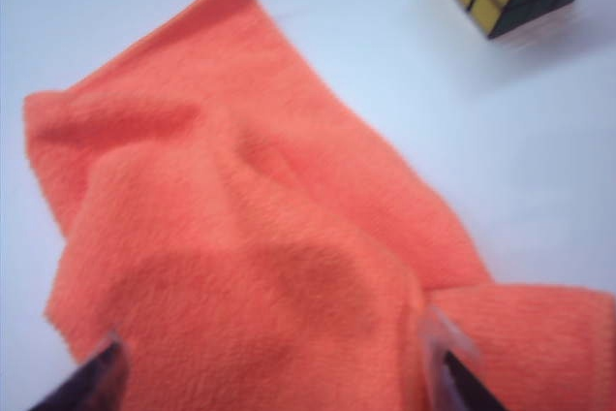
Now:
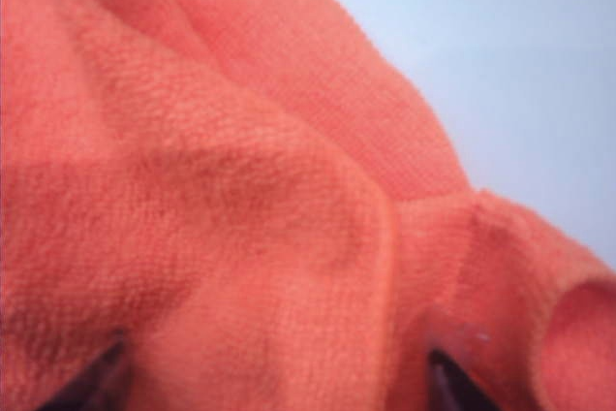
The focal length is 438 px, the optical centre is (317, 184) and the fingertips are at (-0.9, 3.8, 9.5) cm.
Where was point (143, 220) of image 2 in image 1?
[256, 293]
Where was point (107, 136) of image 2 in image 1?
[237, 237]
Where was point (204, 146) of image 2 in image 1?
[295, 240]
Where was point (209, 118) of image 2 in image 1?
[299, 222]
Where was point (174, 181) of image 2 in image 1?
[276, 265]
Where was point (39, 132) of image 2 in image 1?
[194, 236]
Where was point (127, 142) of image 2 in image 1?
[249, 240]
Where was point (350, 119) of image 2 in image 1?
[397, 223]
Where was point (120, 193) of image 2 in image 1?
[242, 275]
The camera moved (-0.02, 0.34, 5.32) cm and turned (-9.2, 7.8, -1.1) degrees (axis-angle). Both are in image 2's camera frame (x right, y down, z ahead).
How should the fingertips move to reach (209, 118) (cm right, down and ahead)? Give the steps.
Same point in image 1: (299, 222)
Lens distortion: small
With the camera's turn undone = (299, 222) rotated by (9.2, -7.8, 1.1) degrees = (238, 151)
Disparity in y = 151 - 118 = 33 px
Pixels from centre = 151 - 184 = -33 px
Depth = (focal length · move down - pixels from centre · move ahead) / disparity = (438 · 0.34 - (-33) · 5.32) / 33 = (148.92 - (-175.56)) / 33 = 324.48 / 33 = 9.8 cm
Right of the camera = (x - centre x) · depth / focal length = (209 - 317) · 9.8 / 438 = -2.4 cm
Down from the camera = (y - centre y) · depth / focal length = (118 - 184) · 9.8 / 438 = -1.5 cm
Offset = (right, down, depth) - fingertips = (-2.4, -1.5, 9.8) - (-0.9, 3.8, 9.5) = (-1.5, -5.3, 0.3) cm
Would closing now pinch that exact spot? no
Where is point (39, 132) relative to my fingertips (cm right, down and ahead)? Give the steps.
Same point in image 1: (194, 236)
Lens distortion: small
With the camera's turn undone = (194, 236) rotated by (9.2, -7.8, 1.1) degrees = (127, 163)
Disparity in x = 127 - 39 = 88 px
Pixels from centre = 127 - 317 = -190 px
Depth = (focal length · move right - pixels from centre · move ahead) / disparity = (438 · (-0.02) - (-190) · 5.32) / 88 = (-8.76 - (-1010.8)) / 88 = 1002.04 / 88 = 11.4 cm
Right of the camera = (x - centre x) · depth / focal length = (39 - 317) · 11.4 / 438 = -7.2 cm
Down from the camera = (y - centre y) · depth / focal length = (132 - 184) · 11.4 / 438 = -1.4 cm
Offset = (right, down, depth) - fingertips = (-7.2, -1.4, 11.4) - (-0.9, 3.8, 9.5) = (-6.3, -5.2, 1.9) cm
Would closing now pinch that exact spot? no
